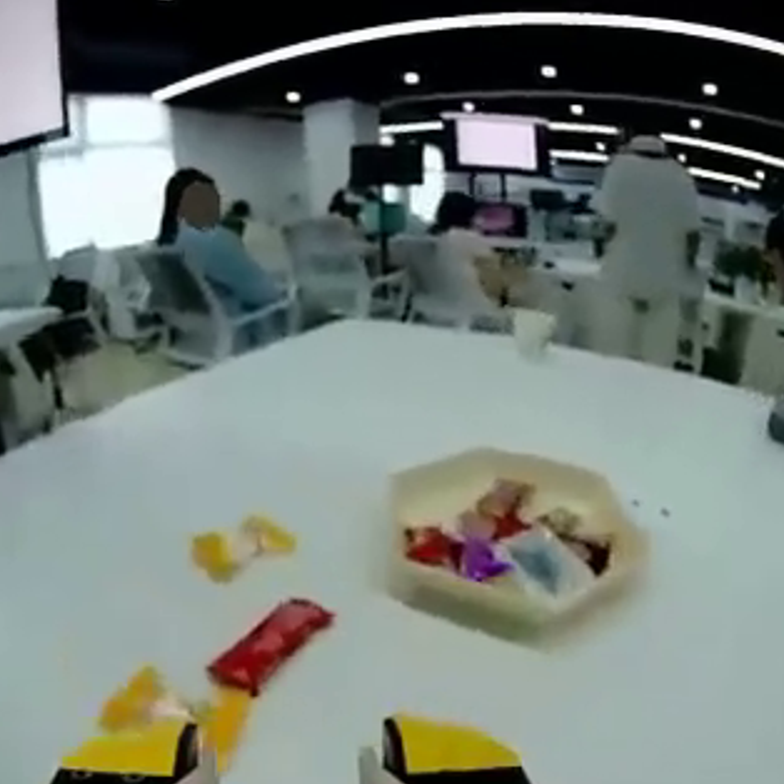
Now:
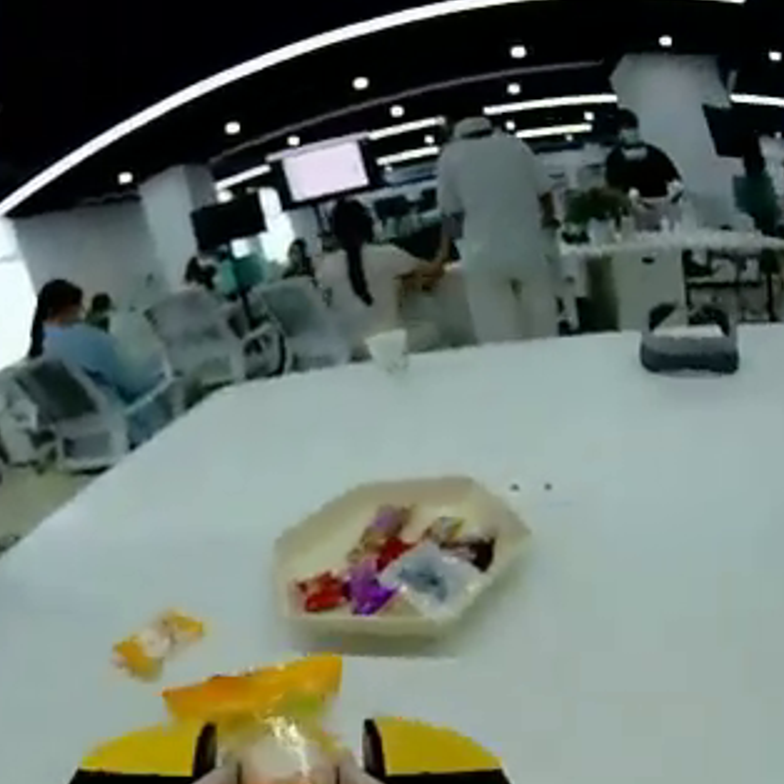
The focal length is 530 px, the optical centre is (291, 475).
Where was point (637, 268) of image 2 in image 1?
[771, 338]
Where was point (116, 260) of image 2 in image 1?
[264, 172]
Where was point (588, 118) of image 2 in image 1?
[758, 176]
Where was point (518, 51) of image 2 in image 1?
[710, 88]
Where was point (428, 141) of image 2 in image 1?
[599, 147]
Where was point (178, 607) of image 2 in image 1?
[270, 517]
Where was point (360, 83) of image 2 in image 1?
[548, 71]
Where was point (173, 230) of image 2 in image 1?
[329, 159]
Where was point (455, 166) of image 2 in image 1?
[619, 180]
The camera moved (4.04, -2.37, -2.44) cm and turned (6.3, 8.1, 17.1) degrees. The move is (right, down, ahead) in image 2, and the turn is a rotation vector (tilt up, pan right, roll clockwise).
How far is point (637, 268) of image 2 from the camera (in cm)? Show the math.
In image 1: (771, 338)
Lens distortion: too large to triangulate
Estimated depth ≈ 205.8 cm
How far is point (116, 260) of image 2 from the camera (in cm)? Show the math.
In image 1: (264, 172)
Lens distortion: too large to triangulate
Estimated depth ≈ 591.7 cm
